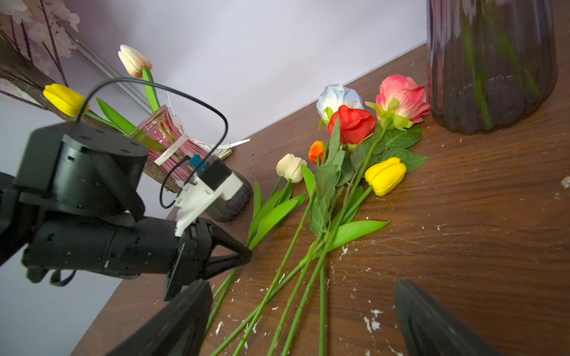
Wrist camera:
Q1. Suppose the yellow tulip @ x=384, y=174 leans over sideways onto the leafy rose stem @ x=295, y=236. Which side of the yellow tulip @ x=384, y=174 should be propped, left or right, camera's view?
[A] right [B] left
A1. [B]

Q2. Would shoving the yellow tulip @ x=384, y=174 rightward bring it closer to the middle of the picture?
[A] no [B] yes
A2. [A]

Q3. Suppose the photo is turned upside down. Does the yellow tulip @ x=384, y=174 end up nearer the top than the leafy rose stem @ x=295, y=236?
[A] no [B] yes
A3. [A]

